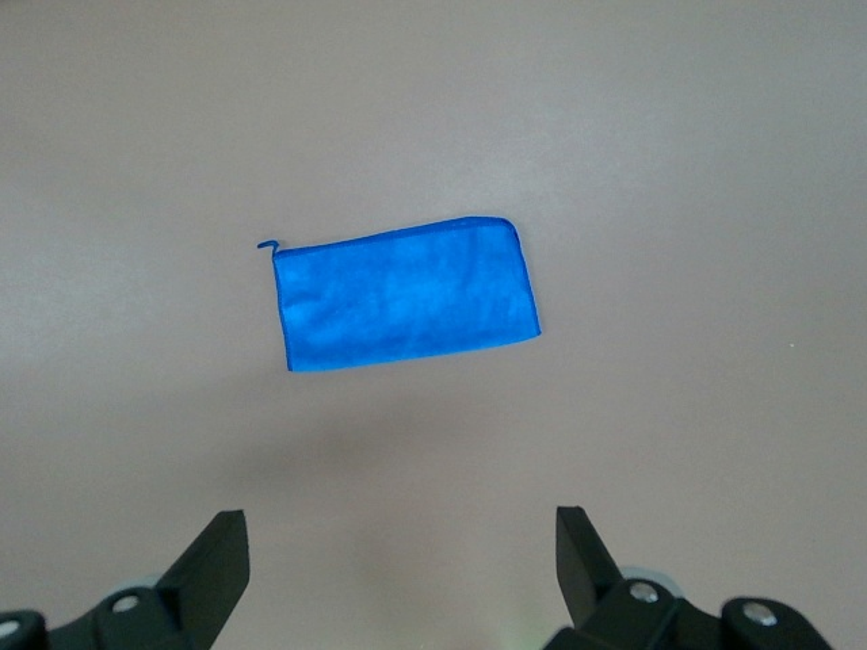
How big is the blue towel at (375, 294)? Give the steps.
Physical span ≈ 29.3 cm
Opposite edges: (279, 308), (528, 274)
Span in pixels = √((528 − 279)² + (308 − 274)²) = 251 px
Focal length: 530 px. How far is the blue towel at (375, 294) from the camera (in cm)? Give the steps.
Depth = focal length × physical span ÷ span in pixels = 530 × 29.3 ÷ 251 = 61.9 cm
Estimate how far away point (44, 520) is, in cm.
65.4
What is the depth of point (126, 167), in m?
0.604
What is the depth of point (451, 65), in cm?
58.1
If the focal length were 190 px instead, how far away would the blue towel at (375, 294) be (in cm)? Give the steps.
Depth = focal length × physical span ÷ span in pixels = 190 × 29.3 ÷ 251 = 22.2 cm
